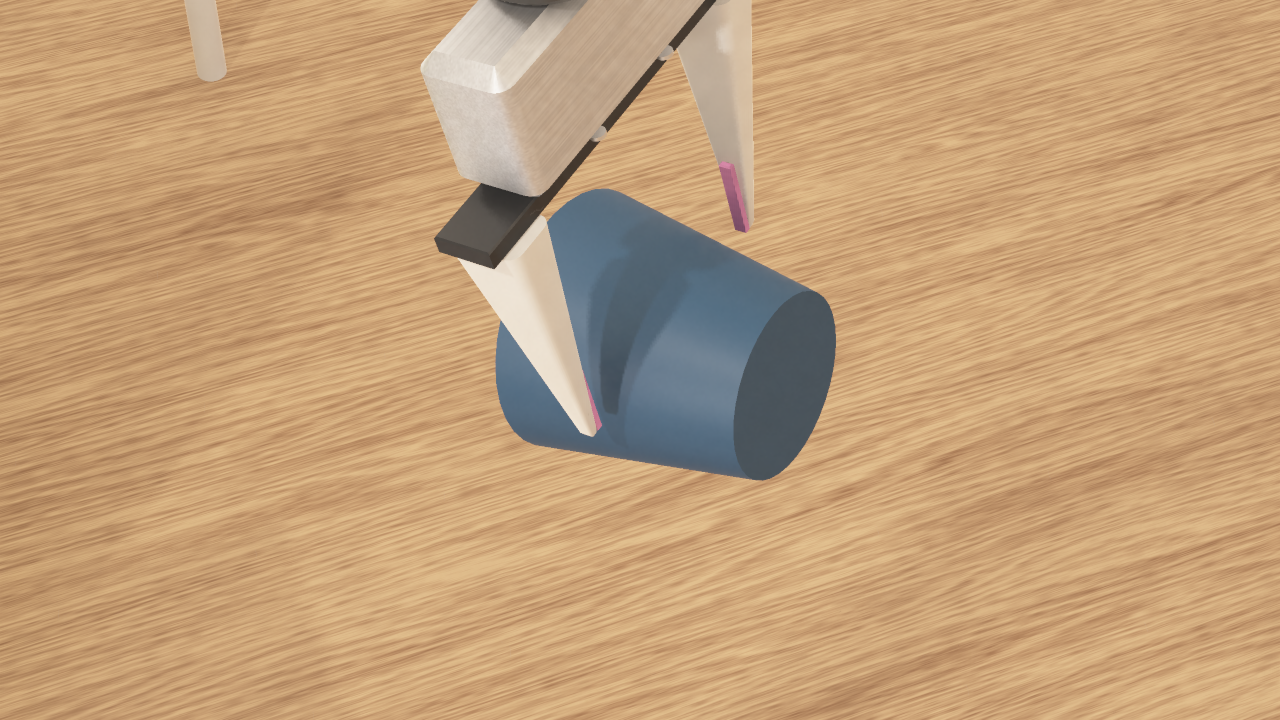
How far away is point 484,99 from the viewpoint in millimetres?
539

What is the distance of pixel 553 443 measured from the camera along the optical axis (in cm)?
67.6

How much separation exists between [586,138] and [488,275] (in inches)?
1.74

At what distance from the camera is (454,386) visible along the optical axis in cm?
184.7

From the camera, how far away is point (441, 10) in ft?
7.028

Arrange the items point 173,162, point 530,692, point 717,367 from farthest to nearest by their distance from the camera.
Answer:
point 173,162
point 530,692
point 717,367

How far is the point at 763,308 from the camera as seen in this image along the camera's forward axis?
2.077 ft

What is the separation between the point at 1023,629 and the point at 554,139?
1227mm

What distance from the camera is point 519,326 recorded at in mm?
594

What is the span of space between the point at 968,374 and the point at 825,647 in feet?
1.003

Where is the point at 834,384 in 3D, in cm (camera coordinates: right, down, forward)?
(16.5, 2.1, 186.0)

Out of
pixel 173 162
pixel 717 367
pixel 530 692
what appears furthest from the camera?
pixel 173 162

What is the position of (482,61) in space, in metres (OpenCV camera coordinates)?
(-0.039, -0.073, 0.537)

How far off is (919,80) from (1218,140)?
0.285m

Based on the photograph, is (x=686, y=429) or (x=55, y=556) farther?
(x=55, y=556)

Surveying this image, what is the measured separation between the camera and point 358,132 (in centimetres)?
203.4

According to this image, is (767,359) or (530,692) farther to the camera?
(530,692)

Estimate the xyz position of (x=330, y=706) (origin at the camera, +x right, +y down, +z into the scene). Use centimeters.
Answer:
(-23.3, 26.1, 165.1)

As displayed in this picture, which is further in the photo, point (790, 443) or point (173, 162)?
point (173, 162)

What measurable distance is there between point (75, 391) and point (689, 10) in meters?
1.336

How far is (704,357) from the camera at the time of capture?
63.0 centimetres

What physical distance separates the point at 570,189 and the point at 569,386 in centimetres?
139.2

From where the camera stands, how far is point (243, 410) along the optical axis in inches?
71.86
